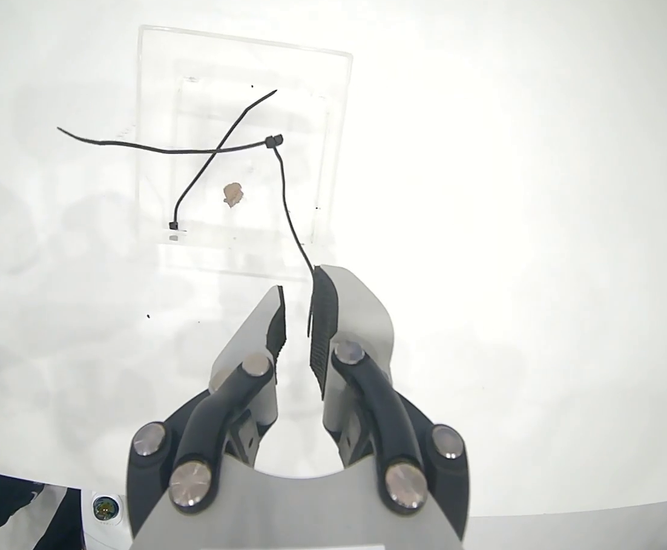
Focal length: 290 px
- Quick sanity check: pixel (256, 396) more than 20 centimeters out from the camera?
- no
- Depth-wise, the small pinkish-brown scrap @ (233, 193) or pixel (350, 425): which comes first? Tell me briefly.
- Of the small pinkish-brown scrap @ (233, 193) and pixel (350, 425), the lower depth value goes to pixel (350, 425).
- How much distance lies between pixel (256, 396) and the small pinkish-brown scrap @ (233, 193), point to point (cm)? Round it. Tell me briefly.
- Pixel (256, 396) and the small pinkish-brown scrap @ (233, 193) sit about 14 centimeters from each other.
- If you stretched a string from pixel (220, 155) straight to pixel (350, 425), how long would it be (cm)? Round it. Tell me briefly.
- A straight line from pixel (220, 155) to pixel (350, 425) would be 16 centimeters long.
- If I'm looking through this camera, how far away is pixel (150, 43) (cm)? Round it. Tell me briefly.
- The distance from the camera to pixel (150, 43) is 15 centimeters.
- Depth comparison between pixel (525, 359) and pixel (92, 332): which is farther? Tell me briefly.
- From the camera's viewpoint, the farther of pixel (525, 359) and pixel (92, 332) is pixel (525, 359).
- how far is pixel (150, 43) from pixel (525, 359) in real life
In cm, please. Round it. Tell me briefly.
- Pixel (525, 359) and pixel (150, 43) are 34 centimeters apart.
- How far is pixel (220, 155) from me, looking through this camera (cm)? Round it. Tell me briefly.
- Relative to the camera, pixel (220, 155) sits at a depth of 17 centimeters.
